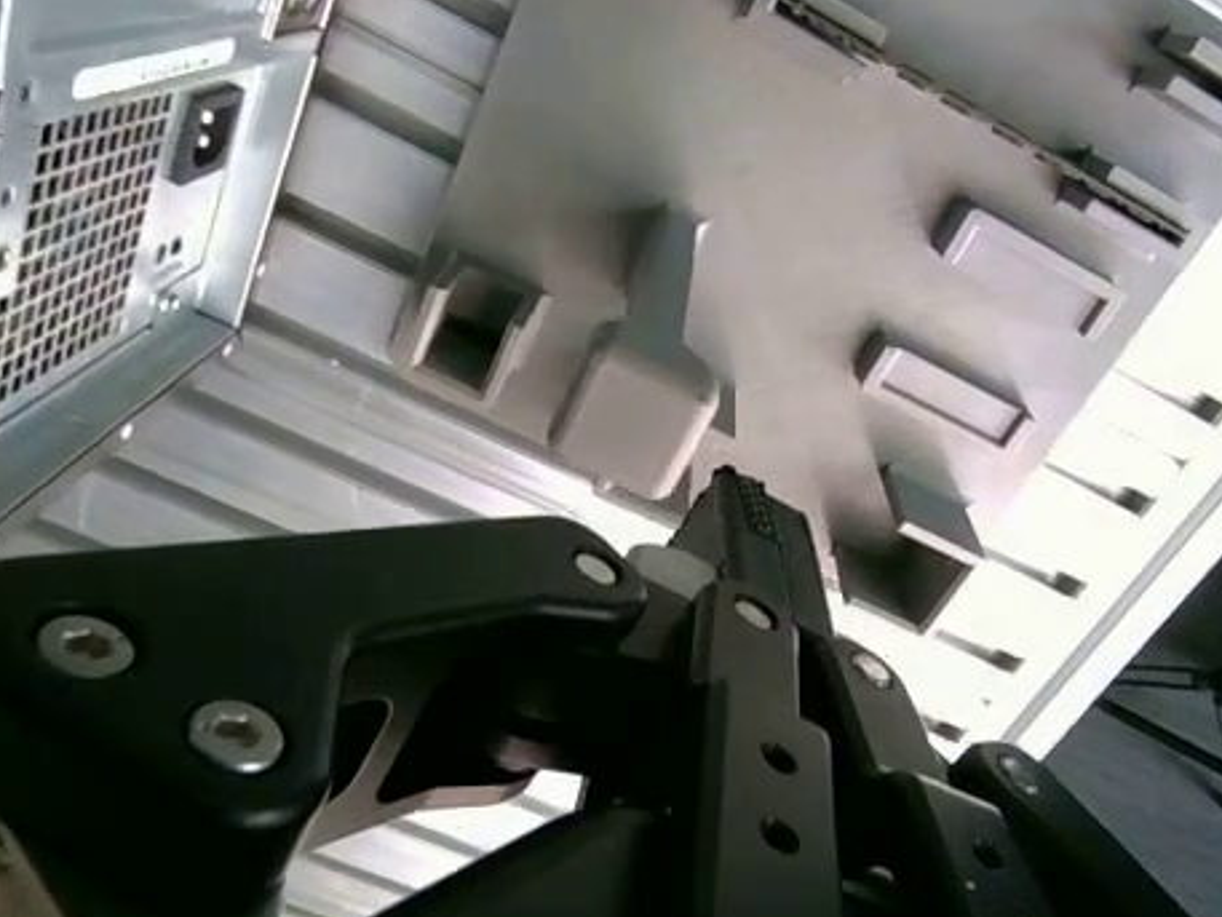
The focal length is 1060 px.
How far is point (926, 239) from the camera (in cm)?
33.0
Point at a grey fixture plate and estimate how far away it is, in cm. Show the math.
Pixel: (637, 94)
Opposite edges: (503, 47), (1123, 342)
Size in pixels = sqrt((1123 - 503)^2 + (342 - 47)^2) = 687 px
Actual size ≈ 21.5 cm
Depth = focal length * actual size / size in pixels = 1060 * 21.5 / 687 = 33.2 cm
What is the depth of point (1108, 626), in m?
0.414
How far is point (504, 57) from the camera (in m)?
0.310
